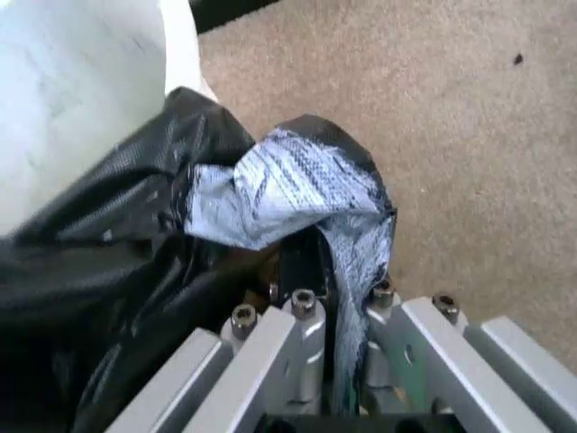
[request] Find the difference in distance from the camera, point column 369, row 133 versus point column 137, row 64. (Unit: metres) Tell me briefly.
[reply] Around 0.151 m deeper.
[request] I need the depth offset of point column 368, row 23 relative to point column 489, row 268, please. (Unit: metres) Answer in a sentence.
[reply] Point column 368, row 23 is farther by 0.140 m.
[request] Point column 472, row 110 vs point column 223, row 18: is the first one nearer the camera? Return a boolean.
[reply] true
[request] Estimate how far from the lens point column 468, row 20 is. (Unit: metres) Tell me briefly.
[reply] 0.376 m or so.
[request] In three-dimensional space, how far apart are point column 472, row 110 and point column 489, row 268? (Unit: metres) Tell me briefly.
[reply] ~0.144 m
